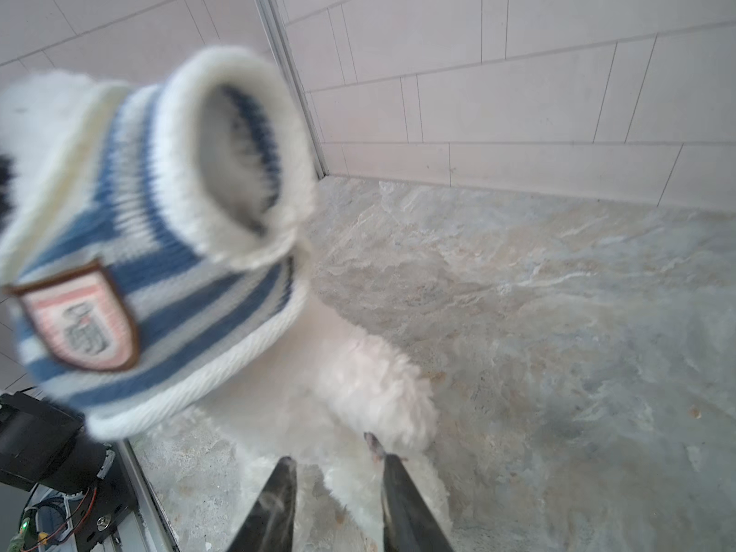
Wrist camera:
> Tell me how far it is between pixel <157, 244> and pixel <145, 512>. Report lengths in cm. A rough figure will do. Leave out the unit.
43
> From this vantage point, how far off is pixel <145, 512>? Report lengths in cm. A rough figure will do. Leave out the unit.
33
> How far is it from pixel <99, 281> over to pixel <592, 204>? Report lengths in cm. A rough figure will do. Leave out the unit.
64
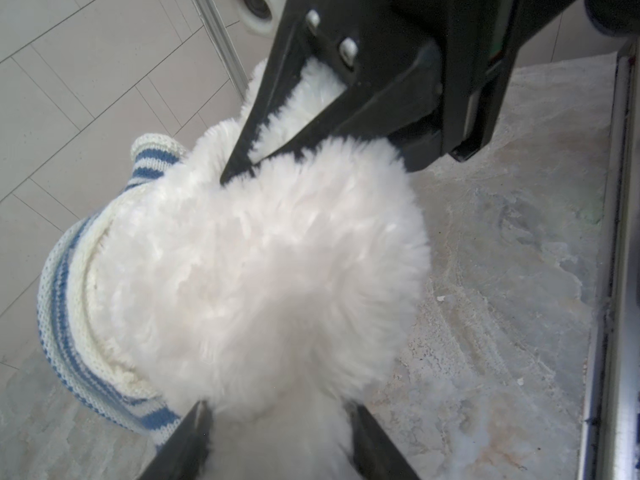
> Tell me how far it is between pixel <108, 383> and pixel <261, 188>. Report lengths in cm. A rough figure will do. Leave out the unit.
10
> From this vantage point, how far off is pixel <366, 133>? Report lengths in cm. A rough figure will do. Leave out the unit.
9
> How far is it from pixel <28, 63> over to pixel <523, 448>? Report lengths in cm. A rough figure will do. Leave out the unit.
79
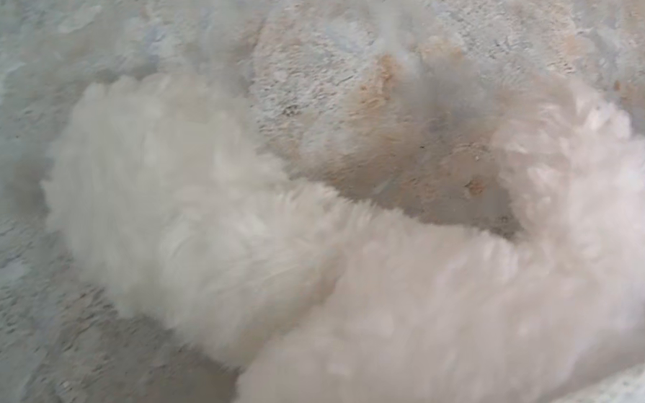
> Tell me how far it is between pixel <255, 272> and pixel <639, 65>. Report lengths in cm. A rough figure will do. Leave out the unit.
21
> From this vantage point, how far off is pixel <158, 143>? Report lengths in cm. A rough figure will do. Leave out the unit.
16
> How far is it from pixel <345, 62> over to pixel <348, 150>? Report lengths in cm. A rough figure will do. Leave out the unit.
4
